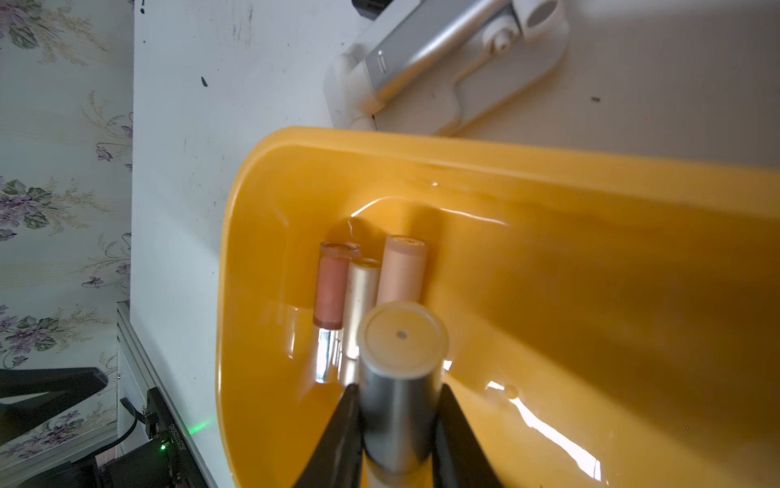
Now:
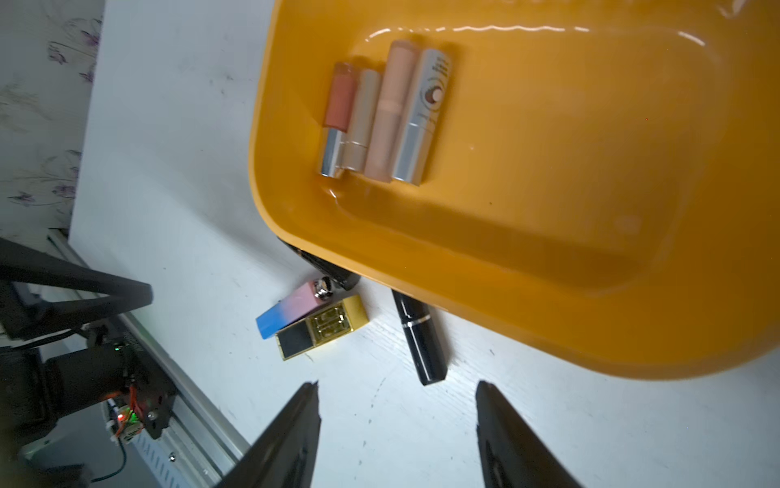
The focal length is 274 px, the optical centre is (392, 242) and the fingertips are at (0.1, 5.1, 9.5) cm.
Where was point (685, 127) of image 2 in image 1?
out of view
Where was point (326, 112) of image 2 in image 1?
[315, 304]
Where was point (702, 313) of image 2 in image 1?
out of view
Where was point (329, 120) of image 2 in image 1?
[319, 313]
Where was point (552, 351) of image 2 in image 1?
out of view
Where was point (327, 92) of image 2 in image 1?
[314, 278]
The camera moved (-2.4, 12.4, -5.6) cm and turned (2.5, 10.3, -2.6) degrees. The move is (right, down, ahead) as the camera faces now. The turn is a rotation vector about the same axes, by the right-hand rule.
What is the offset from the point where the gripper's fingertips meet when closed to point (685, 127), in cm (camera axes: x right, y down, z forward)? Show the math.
Match in image 1: out of view, so can't triangulate
Depth ≈ 13.3 cm
Right of the camera ≈ 14.3 cm
Down from the camera ≈ -5.2 cm
From the fingertips = (right, down, depth) - fingertips = (14.3, -5.2, 13.3) - (0.1, 5.1, 9.5) = (14.2, -10.3, 3.8) cm
Between the fingers? no
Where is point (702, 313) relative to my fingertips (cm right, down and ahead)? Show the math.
Match in image 1: out of view, so can't triangulate
Depth ≈ 10.4 cm
Right of the camera ≈ 11.8 cm
Down from the camera ≈ 2.5 cm
From the fingertips = (right, down, depth) - fingertips = (11.8, 2.5, 10.4) - (0.1, 5.1, 9.5) = (11.7, -2.6, 0.9) cm
Between the fingers? no
